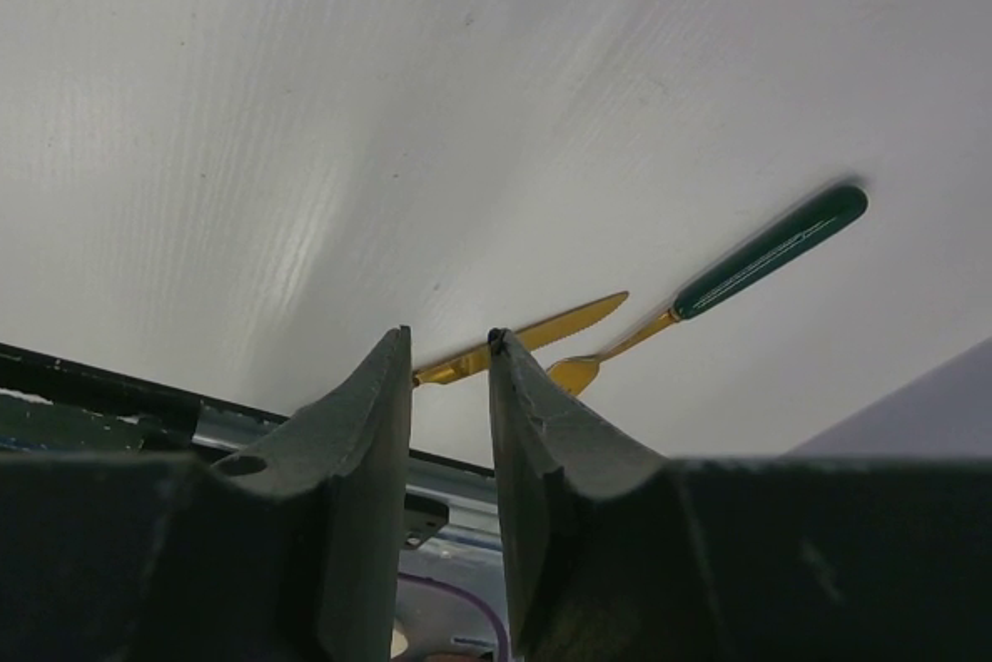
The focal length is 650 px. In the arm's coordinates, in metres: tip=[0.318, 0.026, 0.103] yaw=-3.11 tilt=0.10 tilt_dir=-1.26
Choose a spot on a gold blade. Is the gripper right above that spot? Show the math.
Gold blade: at (470, 361)
Spot straight below the gripper: (458, 113)
Offset right in the image ≈ 0.007 m
Offset up in the image ≈ -0.136 m
Image right, in the arm's axes = (cos(yaw), sin(yaw)) = (cos(-3.11), sin(-3.11)) = (-1.000, -0.032)
Image up, in the arm's axes = (-sin(yaw), cos(yaw)) = (0.032, -1.000)
Move = offset right * image right + offset up * image up = 0.007 * (-1.000, -0.032) + (-0.136) * (0.032, -1.000) = (-0.011, 0.136) m
Target = tip + move = (0.318, 0.026) + (-0.011, 0.136) = (0.307, 0.162) m
Length of the move = sqrt((-0.011)^2 + 0.136^2) = 0.136 m
Lined up (within 0.02 m)? 0.136 >= 0.02, so no
